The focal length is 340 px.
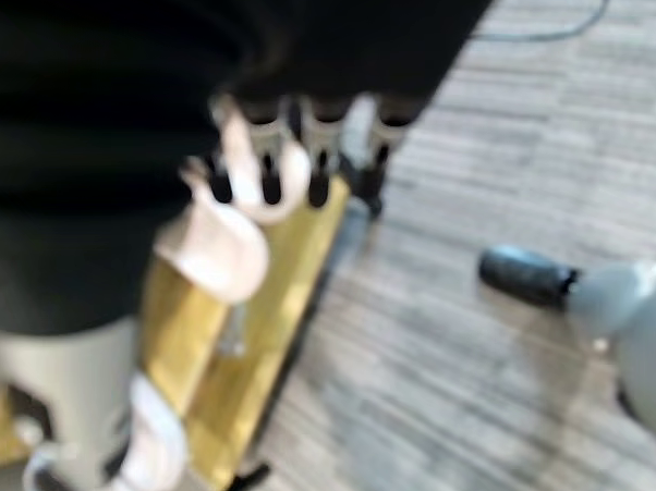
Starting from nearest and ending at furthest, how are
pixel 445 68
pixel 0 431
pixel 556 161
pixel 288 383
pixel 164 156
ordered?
pixel 164 156 → pixel 445 68 → pixel 0 431 → pixel 556 161 → pixel 288 383

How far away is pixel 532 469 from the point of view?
0.486 m

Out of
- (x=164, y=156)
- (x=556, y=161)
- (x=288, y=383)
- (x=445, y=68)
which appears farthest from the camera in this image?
(x=288, y=383)

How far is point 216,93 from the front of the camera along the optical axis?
65 mm

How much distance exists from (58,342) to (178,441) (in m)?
0.322

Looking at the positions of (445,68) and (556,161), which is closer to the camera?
(445,68)

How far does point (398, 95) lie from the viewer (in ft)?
0.299

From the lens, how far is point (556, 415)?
48.8 centimetres

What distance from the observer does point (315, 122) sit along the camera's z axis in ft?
0.396

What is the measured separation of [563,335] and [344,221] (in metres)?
0.375

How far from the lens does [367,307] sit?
0.606m

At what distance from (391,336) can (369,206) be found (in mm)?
227

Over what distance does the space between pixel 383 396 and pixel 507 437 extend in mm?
179

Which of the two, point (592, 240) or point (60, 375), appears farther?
point (592, 240)

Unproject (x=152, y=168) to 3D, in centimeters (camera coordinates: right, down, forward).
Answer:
(-3.4, -1.5, 6.5)

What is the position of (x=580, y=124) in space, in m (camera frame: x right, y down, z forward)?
(0.366, -0.175, 0.537)

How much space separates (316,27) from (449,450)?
1.977 feet

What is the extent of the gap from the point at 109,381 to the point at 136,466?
1.101 feet

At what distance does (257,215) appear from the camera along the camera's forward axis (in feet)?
1.112

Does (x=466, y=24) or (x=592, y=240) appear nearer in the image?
(x=466, y=24)

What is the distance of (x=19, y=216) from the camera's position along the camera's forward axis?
63mm

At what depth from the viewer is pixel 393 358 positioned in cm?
57.4

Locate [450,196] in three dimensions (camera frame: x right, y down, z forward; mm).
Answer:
(201, -80, 589)
